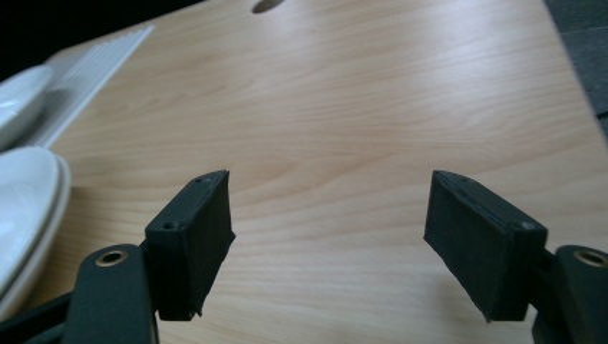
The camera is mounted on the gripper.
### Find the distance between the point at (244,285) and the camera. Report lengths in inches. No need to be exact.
6

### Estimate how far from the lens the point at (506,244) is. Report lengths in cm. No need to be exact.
7

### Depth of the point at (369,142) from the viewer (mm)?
184

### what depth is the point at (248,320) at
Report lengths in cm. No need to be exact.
15

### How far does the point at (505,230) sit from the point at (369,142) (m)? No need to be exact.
0.12

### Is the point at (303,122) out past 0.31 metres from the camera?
No.

